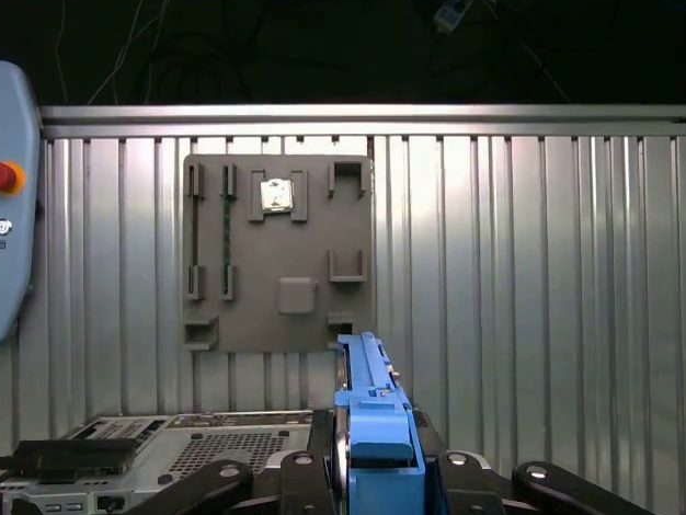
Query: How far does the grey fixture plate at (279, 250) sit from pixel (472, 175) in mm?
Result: 237
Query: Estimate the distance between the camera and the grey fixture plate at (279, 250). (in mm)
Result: 479
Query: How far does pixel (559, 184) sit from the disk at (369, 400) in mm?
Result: 458
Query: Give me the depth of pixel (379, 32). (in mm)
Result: 1340
